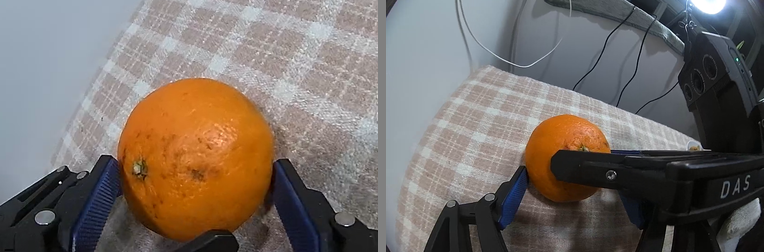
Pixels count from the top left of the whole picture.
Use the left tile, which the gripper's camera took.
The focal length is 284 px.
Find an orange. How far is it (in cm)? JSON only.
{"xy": [194, 158], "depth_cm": 9.2}
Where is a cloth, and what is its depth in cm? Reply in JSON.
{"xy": [373, 84], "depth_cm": 10.4}
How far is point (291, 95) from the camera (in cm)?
12.7
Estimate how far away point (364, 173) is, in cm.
9.4
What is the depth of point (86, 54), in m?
0.240
